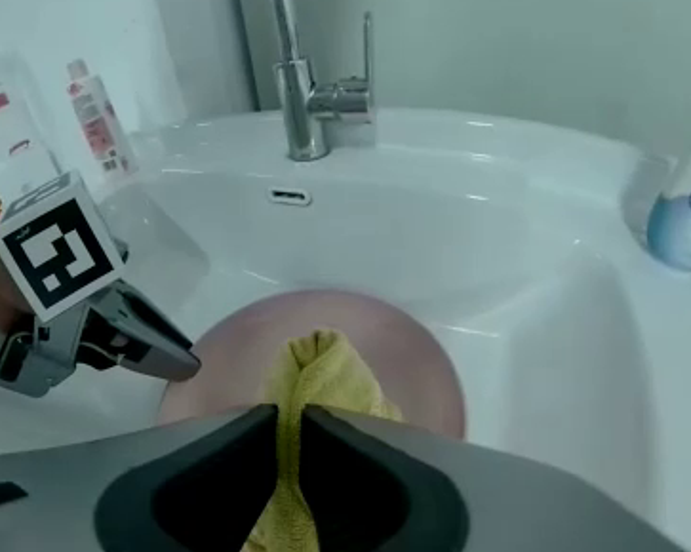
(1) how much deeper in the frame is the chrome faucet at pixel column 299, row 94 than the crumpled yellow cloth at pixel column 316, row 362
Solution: 14.5 centimeters
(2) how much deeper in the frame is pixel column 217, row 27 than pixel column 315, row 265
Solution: 5.9 centimeters
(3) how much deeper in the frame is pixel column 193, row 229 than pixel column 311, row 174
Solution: 9.5 centimeters
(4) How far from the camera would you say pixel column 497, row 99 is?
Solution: 36.0 centimeters
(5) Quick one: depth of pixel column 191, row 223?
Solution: 37.2 centimeters
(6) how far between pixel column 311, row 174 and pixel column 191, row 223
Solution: 21.1 centimeters
